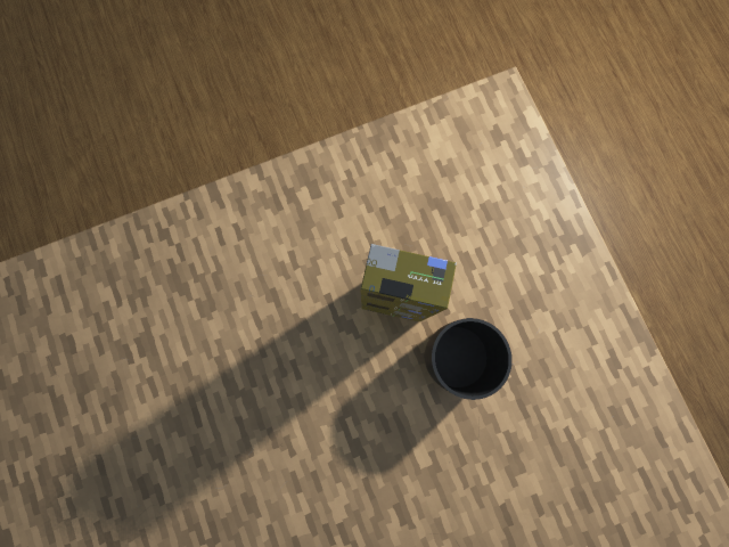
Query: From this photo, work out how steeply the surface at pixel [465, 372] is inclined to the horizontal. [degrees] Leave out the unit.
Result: 0
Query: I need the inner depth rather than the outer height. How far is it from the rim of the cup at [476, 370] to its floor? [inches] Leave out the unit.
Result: 3.2
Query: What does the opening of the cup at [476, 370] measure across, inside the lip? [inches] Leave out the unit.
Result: 3.2
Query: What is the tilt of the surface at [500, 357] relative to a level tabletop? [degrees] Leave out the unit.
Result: 89
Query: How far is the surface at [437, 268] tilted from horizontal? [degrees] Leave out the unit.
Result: 0
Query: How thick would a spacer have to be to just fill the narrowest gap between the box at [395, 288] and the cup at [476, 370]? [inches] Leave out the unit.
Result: 0.8
